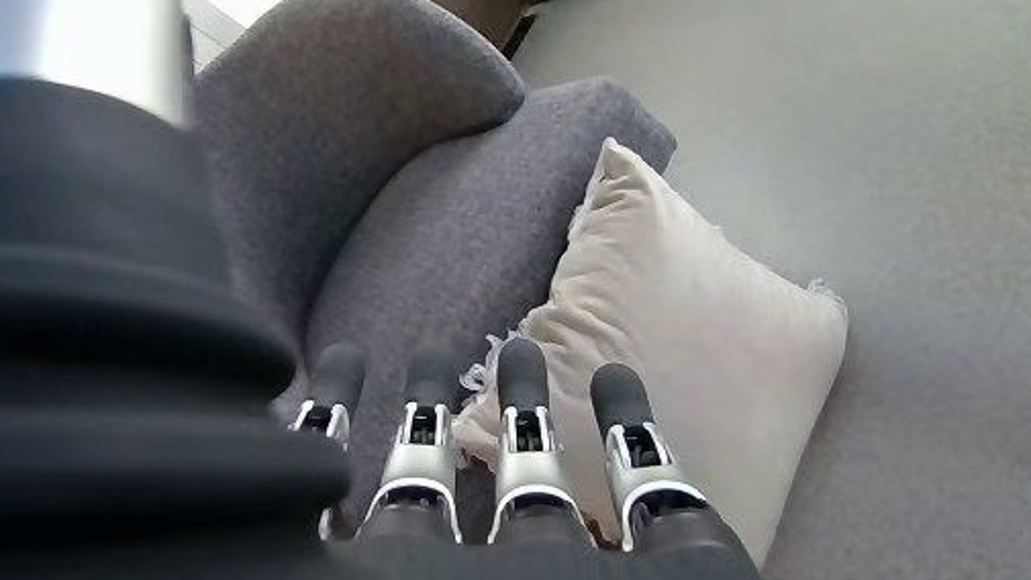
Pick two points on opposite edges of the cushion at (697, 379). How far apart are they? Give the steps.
Actual size: about 33.9 cm
Edge pixels: (542, 306), (809, 433)
Size in the image = sqrt((809 - 542)^2 + (433 - 306)^2) = 296 px
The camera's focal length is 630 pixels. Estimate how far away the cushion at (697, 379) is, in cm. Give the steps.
Depth = focal length * actual size / size in the image = 630 * 33.9 / 296 = 72.2 cm
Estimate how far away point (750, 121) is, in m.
1.198
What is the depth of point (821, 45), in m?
1.161
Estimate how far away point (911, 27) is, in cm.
102.8
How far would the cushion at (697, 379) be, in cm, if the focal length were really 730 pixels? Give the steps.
Depth = focal length * actual size / size in the image = 730 * 33.9 / 296 = 83.6 cm
